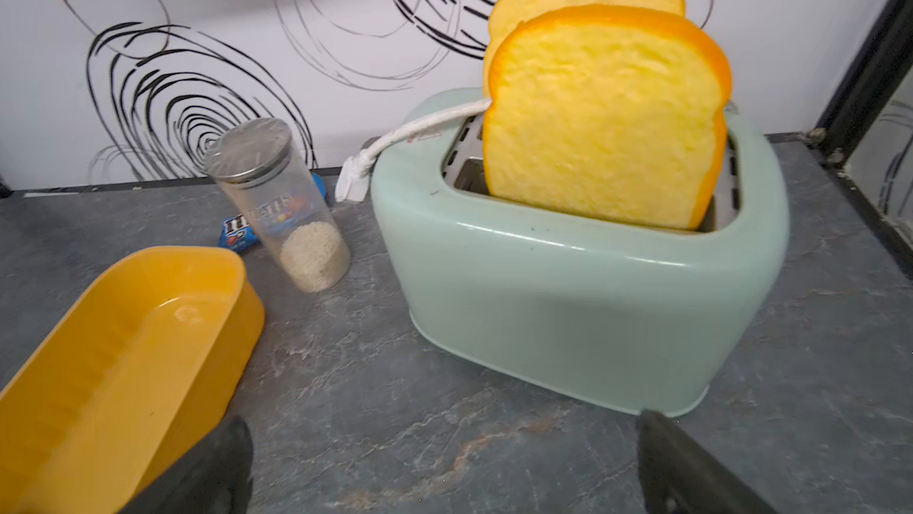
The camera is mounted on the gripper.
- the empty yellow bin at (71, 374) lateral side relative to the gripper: Left.
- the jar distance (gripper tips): 27 centimetres.
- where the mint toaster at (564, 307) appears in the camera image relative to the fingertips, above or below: Above.
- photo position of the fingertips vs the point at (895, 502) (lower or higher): Higher.
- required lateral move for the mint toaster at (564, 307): Right.
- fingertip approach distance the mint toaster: 11 centimetres.
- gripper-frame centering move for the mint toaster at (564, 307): Right: 6 centimetres; down: 5 centimetres.
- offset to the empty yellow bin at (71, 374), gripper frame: Left: 33 centimetres; down: 19 centimetres; forward: 18 centimetres.
